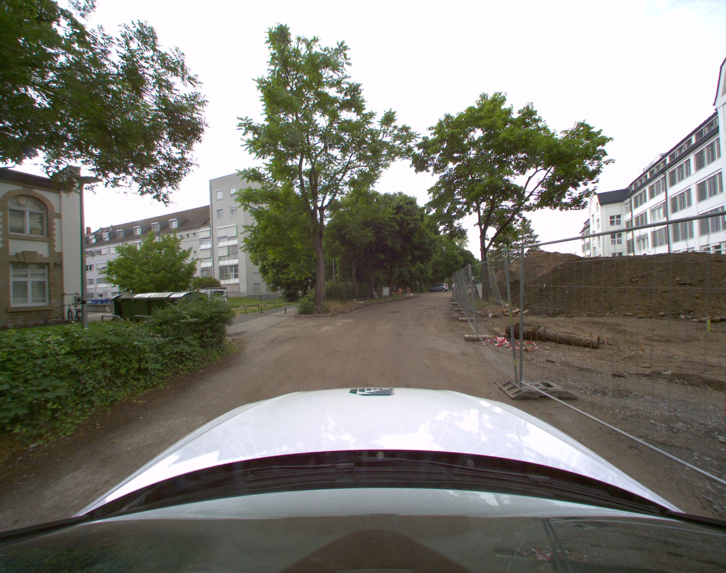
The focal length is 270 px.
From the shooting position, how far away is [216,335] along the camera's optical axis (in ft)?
20.4

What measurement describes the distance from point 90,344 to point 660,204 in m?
65.4

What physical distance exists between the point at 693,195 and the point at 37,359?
57160 millimetres

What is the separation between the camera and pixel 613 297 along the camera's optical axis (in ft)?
34.0

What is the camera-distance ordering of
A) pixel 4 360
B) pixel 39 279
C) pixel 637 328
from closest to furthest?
pixel 4 360, pixel 637 328, pixel 39 279

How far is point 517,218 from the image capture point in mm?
15903

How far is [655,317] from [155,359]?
13439 mm

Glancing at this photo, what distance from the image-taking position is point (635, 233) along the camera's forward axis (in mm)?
52356

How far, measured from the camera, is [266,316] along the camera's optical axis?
1480cm

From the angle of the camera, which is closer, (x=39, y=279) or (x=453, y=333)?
(x=453, y=333)

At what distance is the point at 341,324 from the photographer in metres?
10.9

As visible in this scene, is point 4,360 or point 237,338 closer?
point 4,360

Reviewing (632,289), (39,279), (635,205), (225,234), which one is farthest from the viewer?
(635,205)

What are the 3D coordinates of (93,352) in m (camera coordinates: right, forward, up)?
(-3.48, 3.45, -0.85)

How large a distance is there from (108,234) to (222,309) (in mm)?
74540

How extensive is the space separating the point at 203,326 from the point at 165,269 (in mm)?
31338

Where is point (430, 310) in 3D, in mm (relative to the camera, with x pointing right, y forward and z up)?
(3407, 14841, -1370)

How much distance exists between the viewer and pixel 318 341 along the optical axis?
24.7 ft

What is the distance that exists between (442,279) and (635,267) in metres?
55.9

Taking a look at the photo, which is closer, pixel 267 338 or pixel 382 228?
pixel 267 338

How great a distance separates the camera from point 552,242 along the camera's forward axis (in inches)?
126

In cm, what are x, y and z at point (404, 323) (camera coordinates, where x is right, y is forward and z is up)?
(144, 1071, -150)

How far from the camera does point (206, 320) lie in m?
5.84
